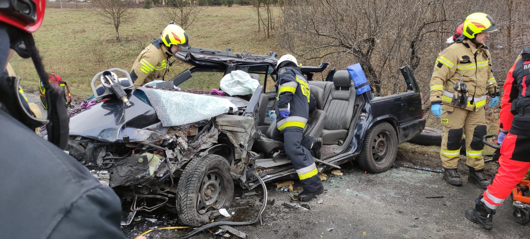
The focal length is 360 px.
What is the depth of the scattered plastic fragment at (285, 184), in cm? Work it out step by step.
Edges: (276, 186), (294, 182)
Physical size ≈ 24.8 cm
Apparent size = √((294 − 276)² + (186 − 182)²) = 18 px
Distance = focal length × physical size / apparent size = 360 × 24.8 / 18 = 496.0 cm
